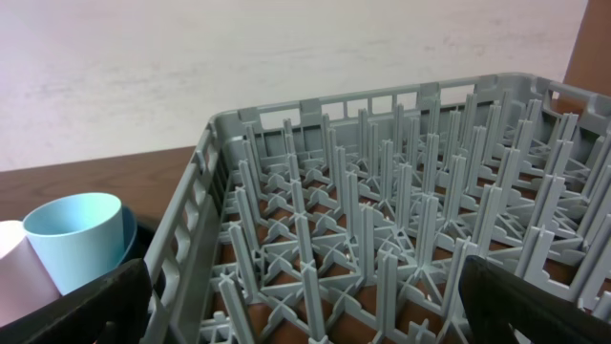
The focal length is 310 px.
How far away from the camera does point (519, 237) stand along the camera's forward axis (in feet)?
1.016

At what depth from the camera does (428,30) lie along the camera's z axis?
543 millimetres

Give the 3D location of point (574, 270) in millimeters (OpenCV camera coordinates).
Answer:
(253, 93, 286)

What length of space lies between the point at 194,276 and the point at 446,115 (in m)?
0.418

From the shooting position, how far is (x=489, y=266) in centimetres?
8.3

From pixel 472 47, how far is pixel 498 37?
4.9 centimetres

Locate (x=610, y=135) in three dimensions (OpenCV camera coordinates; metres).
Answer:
(0.337, -0.039, 0.337)

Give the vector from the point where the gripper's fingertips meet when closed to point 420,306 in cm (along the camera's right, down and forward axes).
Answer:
(9.9, 7.9, 16.3)

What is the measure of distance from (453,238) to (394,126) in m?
0.199

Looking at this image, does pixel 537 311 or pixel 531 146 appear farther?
pixel 531 146

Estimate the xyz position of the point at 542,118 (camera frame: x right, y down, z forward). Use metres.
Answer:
(0.351, -0.077, 0.448)

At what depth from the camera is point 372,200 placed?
407 millimetres

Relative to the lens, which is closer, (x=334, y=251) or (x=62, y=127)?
(x=334, y=251)

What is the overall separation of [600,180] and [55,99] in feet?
2.656

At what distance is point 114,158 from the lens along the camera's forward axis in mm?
614

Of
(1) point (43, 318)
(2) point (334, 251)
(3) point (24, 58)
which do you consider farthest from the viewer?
(3) point (24, 58)

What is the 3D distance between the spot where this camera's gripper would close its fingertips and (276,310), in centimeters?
18.2

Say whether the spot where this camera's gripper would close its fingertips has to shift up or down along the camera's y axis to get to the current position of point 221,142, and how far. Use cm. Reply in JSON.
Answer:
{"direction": "up", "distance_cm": 7.5}

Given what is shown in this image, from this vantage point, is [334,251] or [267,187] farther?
[267,187]

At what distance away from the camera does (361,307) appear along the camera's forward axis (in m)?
0.269

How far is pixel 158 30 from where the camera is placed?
0.513 meters

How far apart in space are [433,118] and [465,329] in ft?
1.053

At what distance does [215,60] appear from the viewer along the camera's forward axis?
1.780 feet

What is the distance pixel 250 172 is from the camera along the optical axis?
1.332 feet

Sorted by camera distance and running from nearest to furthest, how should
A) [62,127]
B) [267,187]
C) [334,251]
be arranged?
[334,251] < [267,187] < [62,127]

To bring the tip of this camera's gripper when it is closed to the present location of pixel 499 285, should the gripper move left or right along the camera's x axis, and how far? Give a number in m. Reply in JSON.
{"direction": "right", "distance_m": 0.049}

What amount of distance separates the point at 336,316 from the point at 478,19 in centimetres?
55.7
